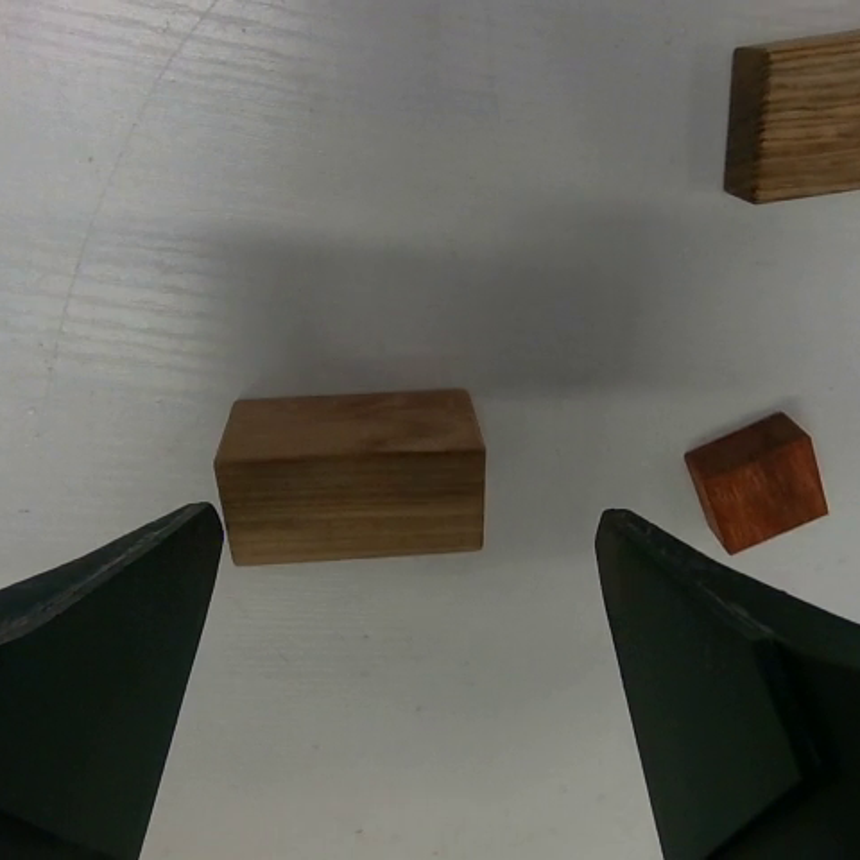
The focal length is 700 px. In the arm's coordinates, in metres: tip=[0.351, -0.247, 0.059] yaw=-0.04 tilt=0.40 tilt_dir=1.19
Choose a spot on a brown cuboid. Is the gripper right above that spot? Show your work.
Brown cuboid: pixel (355, 475)
Going straight down, the gripper lands at: (403, 496)
Error right in the picture ≈ -0.011 m
Error up in the picture ≈ 0.006 m
Picture right, in the arm's axes = (cos(yaw), sin(yaw)) = (cos(-0.04), sin(-0.04)) = (0.999, -0.040)
Picture up, in the arm's axes = (-sin(yaw), cos(yaw)) = (0.040, 0.999)
Move = error right · picture right + error up · picture up = -0.011 · (0.999, -0.040) + 0.006 · (0.040, 0.999) = (-0.011, 0.006) m
Target = tip + move = (0.351, -0.247) + (-0.011, 0.006) = (0.340, -0.241) m
Length of the move = √((-0.011)² + 0.006²) = 0.013 m
Lined up (within 0.02 m)? 0.013 < 0.02, so yes
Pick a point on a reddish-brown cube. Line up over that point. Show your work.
Reddish-brown cube: pixel (756, 479)
Going straight down, the gripper lands at: (403, 496)
Error right in the picture ≈ 0.093 m
Error up in the picture ≈ -0.010 m (as if seen from straight overhead; perspective puts the point's pixel above the landing spot)
Picture right, in the arm's axes = (cos(yaw), sin(yaw)) = (cos(-0.04), sin(-0.04)) = (0.999, -0.040)
Picture up, in the arm's axes = (-sin(yaw), cos(yaw)) = (0.040, 0.999)
Move = error right · picture right + error up · picture up = 0.093 · (0.999, -0.040) + (-0.010) · (0.040, 0.999) = (0.093, -0.014) m
Target = tip + move = (0.351, -0.247) + (0.093, -0.014) = (0.444, -0.261) m
Length of the move = √(0.093² + (-0.014)²) = 0.094 m
Lined up before the move (within 0.02 m)? 0.094 ≥ 0.02, so no
